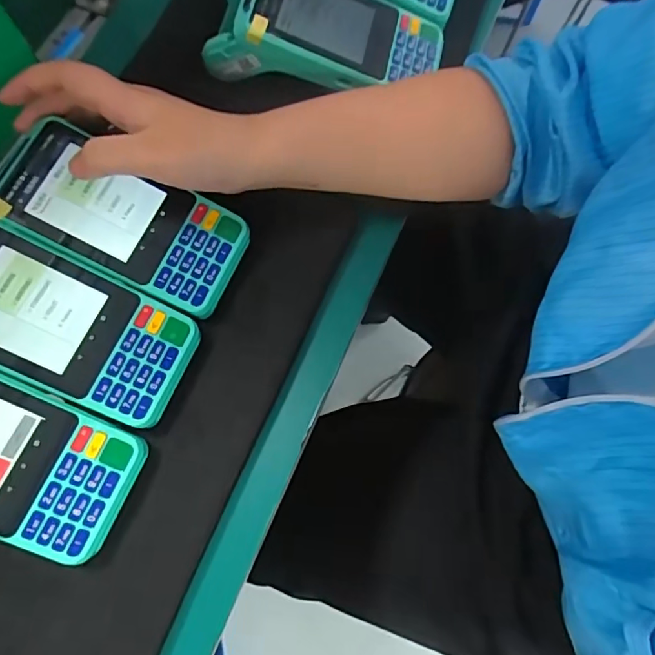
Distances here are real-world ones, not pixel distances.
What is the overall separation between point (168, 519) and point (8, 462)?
0.309 feet

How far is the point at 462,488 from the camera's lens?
1.601 ft

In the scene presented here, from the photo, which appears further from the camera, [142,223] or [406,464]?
[406,464]

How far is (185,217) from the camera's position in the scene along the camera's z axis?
1.043 feet

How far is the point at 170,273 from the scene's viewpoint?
310 mm

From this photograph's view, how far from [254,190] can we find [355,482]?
322 mm

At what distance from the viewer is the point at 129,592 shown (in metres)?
0.291

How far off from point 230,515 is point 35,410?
13.0 centimetres

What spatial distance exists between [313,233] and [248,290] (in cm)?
6.2

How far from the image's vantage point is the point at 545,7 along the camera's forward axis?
834 millimetres

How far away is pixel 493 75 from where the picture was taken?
309mm

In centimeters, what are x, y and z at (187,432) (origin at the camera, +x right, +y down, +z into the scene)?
(-8.7, 6.5, 31.6)

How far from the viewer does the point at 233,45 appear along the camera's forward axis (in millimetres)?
341

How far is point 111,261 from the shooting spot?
0.303 m

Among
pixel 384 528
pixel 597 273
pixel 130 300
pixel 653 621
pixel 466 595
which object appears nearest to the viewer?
pixel 653 621

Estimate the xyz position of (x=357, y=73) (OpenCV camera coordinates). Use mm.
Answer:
(22, -181, 347)

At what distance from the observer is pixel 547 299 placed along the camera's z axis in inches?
11.42

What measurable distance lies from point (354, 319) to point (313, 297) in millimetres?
32

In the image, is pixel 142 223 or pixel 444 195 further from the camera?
pixel 444 195

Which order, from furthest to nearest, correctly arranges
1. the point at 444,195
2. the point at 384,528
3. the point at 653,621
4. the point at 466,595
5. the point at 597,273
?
the point at 384,528 > the point at 466,595 > the point at 444,195 > the point at 597,273 > the point at 653,621

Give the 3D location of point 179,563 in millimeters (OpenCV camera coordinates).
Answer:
(-87, 138, 302)

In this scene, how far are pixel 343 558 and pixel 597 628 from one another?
0.286 metres

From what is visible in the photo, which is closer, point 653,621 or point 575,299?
point 653,621
